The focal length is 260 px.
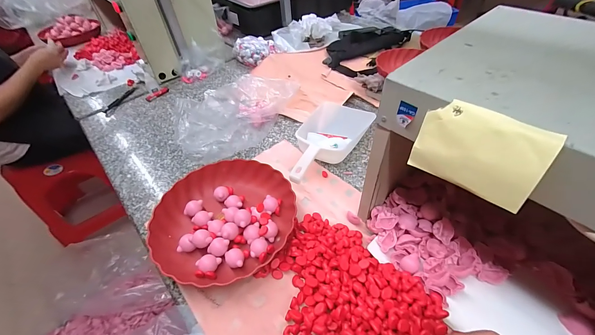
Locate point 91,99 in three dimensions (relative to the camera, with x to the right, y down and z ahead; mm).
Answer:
(-640, -209, 799)

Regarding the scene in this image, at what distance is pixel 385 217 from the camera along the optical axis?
1.359 ft

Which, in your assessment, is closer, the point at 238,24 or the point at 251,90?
the point at 251,90

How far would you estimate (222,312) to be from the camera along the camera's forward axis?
37.3 centimetres

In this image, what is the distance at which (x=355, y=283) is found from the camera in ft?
1.20

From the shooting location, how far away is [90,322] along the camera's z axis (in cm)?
85.8

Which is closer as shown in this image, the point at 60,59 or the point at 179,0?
the point at 179,0

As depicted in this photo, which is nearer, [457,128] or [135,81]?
[457,128]

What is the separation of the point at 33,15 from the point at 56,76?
0.71 metres

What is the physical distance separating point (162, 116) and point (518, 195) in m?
0.78

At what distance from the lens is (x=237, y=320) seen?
36.1cm

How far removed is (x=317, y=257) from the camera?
1.316ft

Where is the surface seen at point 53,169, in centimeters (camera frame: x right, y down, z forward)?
(-93.4, 0.8, 98.7)

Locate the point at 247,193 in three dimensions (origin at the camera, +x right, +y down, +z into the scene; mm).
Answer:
(-102, 53, 526)

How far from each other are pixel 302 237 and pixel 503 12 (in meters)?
0.46

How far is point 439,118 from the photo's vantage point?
0.800 feet

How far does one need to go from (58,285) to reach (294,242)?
3.836 ft

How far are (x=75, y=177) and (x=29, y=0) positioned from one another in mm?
905

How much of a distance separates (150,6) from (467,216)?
36.17 inches

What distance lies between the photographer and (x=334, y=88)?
30.10 inches

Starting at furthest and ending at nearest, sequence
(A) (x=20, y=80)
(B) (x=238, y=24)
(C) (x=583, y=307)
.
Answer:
(B) (x=238, y=24) > (A) (x=20, y=80) > (C) (x=583, y=307)

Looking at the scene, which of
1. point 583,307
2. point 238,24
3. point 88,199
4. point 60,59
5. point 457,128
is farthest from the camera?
point 88,199

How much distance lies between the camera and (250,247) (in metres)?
0.42
